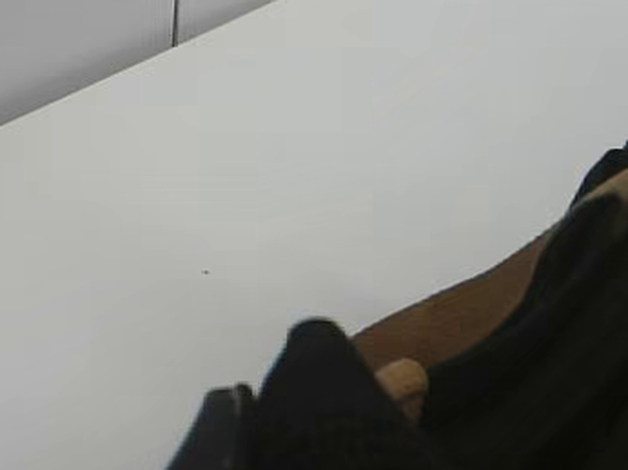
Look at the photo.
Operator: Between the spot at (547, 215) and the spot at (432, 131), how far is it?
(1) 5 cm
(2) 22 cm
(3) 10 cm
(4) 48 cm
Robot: (3) 10 cm
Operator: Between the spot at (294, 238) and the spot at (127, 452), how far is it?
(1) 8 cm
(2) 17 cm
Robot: (2) 17 cm
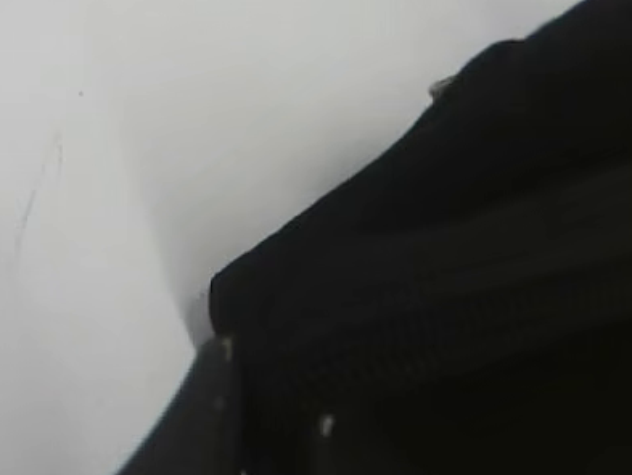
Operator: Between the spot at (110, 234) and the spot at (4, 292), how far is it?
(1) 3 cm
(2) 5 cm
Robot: (2) 5 cm
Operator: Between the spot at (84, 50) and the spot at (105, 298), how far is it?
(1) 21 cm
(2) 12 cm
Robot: (2) 12 cm
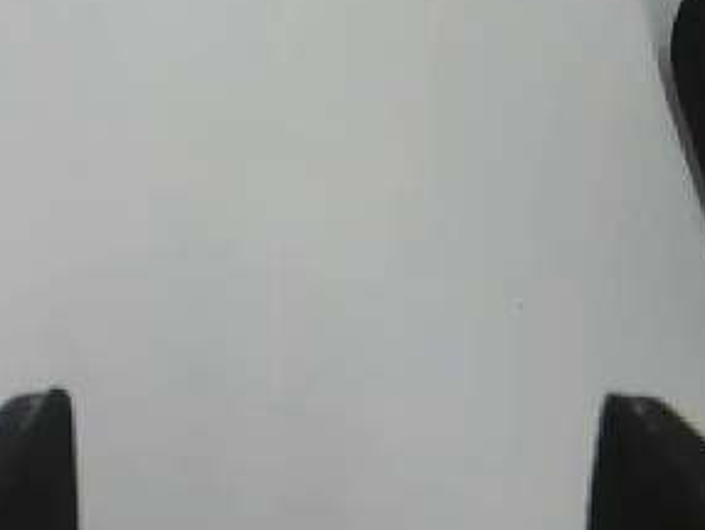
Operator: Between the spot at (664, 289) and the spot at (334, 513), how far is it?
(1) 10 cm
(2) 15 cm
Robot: (2) 15 cm
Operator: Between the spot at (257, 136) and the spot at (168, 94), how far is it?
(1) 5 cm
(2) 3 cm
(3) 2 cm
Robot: (1) 5 cm
